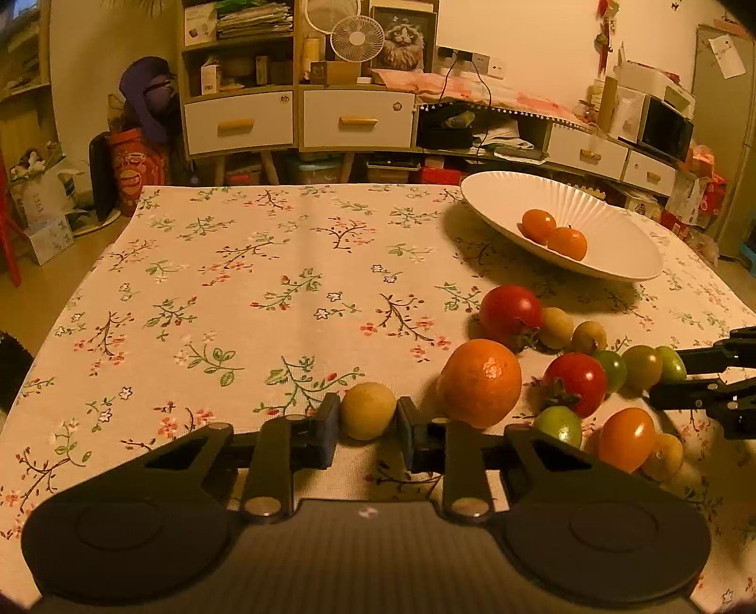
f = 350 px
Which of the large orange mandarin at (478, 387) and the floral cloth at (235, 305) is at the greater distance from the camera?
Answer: the floral cloth
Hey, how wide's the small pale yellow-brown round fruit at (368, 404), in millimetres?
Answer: about 22 millimetres
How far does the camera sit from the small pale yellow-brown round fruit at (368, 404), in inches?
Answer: about 6 inches
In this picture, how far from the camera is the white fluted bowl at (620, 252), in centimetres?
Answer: about 28 centimetres
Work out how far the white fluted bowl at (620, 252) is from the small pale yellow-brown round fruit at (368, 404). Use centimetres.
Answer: about 31 centimetres
